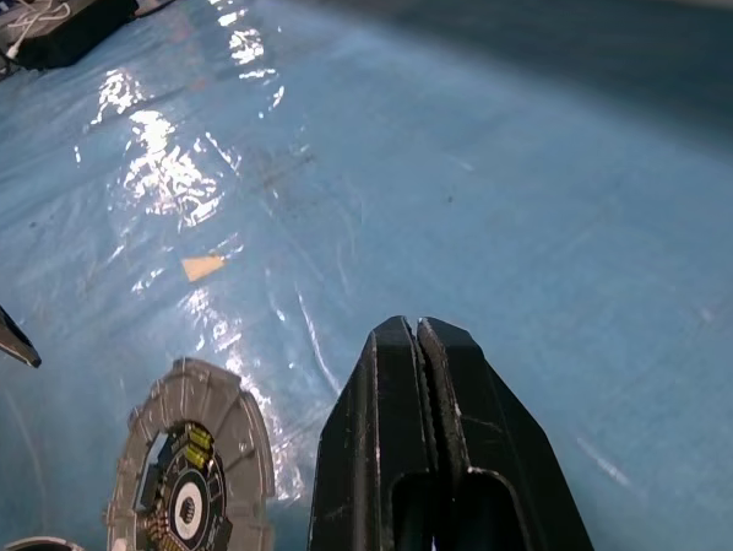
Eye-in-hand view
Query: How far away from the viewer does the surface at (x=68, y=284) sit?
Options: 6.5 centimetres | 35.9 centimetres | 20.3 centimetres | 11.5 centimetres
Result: 35.9 centimetres
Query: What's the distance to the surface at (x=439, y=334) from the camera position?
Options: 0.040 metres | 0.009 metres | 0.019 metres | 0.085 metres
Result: 0.085 metres
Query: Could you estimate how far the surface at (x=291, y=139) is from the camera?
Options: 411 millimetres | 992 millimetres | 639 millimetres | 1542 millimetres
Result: 411 millimetres
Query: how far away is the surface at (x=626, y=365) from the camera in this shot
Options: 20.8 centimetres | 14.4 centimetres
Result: 20.8 centimetres
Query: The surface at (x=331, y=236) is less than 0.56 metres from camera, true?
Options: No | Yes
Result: Yes
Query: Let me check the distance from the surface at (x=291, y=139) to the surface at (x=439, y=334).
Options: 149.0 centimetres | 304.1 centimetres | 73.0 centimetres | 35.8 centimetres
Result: 35.8 centimetres
